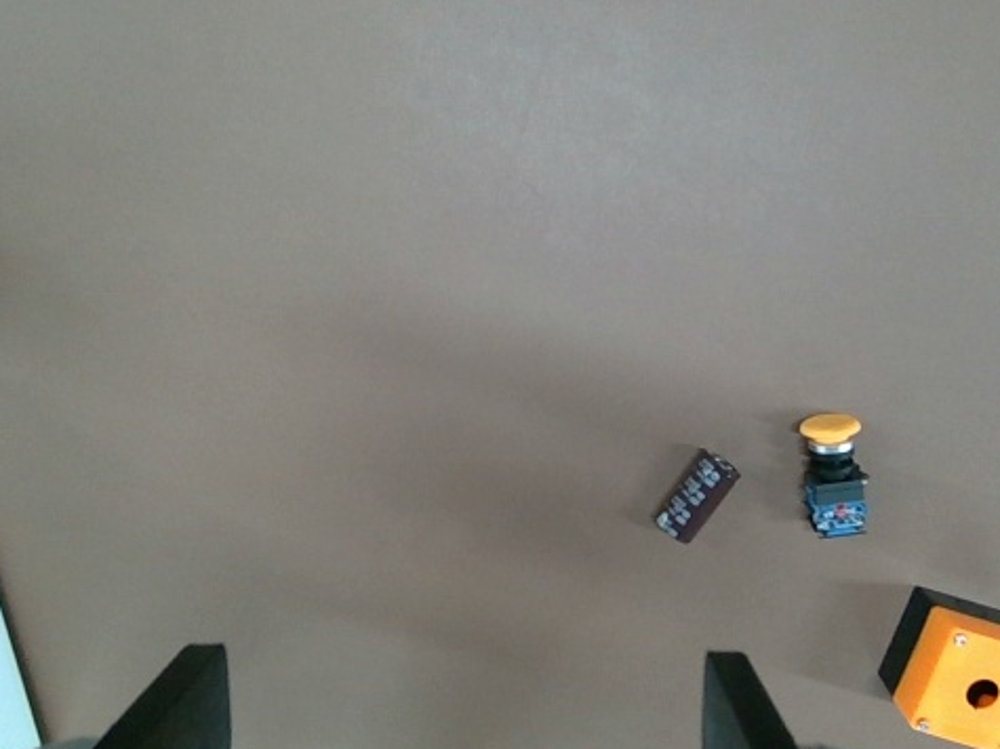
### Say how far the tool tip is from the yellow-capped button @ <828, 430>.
From the end effector fingertips to the yellow-capped button @ <828, 430> it is 430 millimeters.

